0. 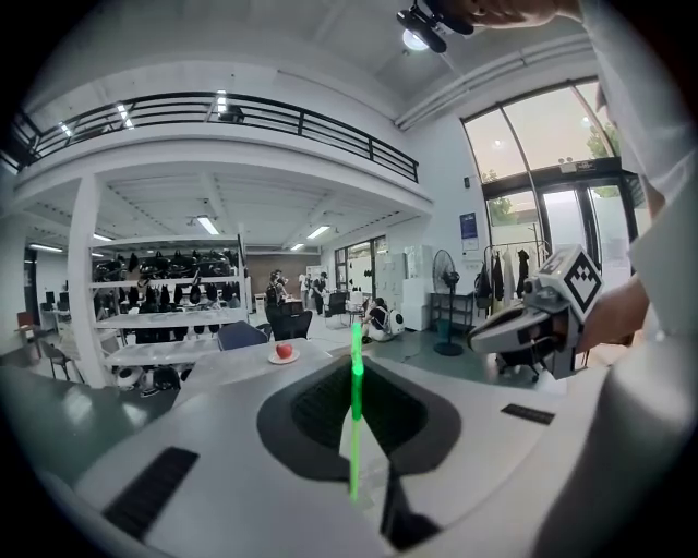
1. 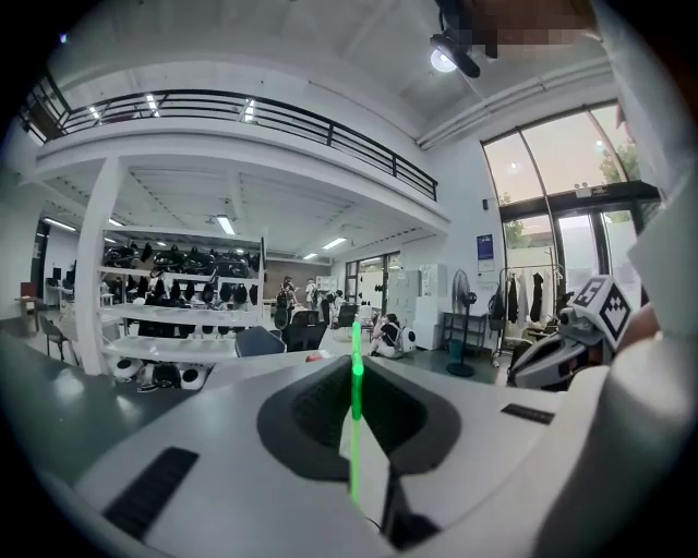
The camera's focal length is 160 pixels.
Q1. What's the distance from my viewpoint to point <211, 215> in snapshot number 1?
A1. 9.2 ft.

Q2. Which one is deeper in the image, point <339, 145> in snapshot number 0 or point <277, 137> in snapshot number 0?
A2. Point <339, 145> in snapshot number 0.

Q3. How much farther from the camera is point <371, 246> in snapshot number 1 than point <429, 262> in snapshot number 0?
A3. 6.5 ft.

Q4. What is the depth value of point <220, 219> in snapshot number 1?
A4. 7.9 ft.

